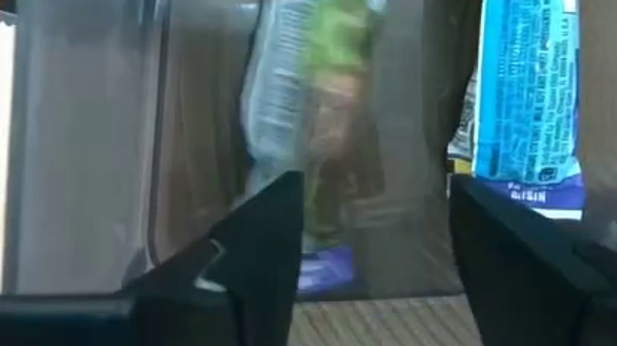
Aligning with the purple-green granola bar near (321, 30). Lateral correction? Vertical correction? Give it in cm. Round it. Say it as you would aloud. One centimetre to the left, then three centimetres up.
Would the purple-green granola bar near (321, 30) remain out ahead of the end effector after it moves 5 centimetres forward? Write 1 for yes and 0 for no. 0
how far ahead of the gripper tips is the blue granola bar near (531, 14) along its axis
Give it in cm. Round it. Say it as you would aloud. Four centimetres.
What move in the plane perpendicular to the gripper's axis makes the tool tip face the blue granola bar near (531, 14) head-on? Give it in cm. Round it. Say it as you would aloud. Four centimetres to the right, then three centimetres up.
